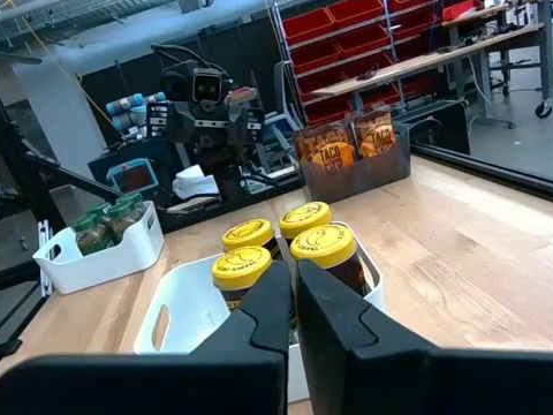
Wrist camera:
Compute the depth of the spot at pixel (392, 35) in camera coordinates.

143.7 inches

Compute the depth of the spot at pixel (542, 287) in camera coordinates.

13.1 inches

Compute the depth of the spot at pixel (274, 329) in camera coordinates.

2.6 inches

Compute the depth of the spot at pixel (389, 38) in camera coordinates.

143.2 inches

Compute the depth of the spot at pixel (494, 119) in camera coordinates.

133.6 inches

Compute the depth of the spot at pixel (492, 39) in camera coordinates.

117.4 inches

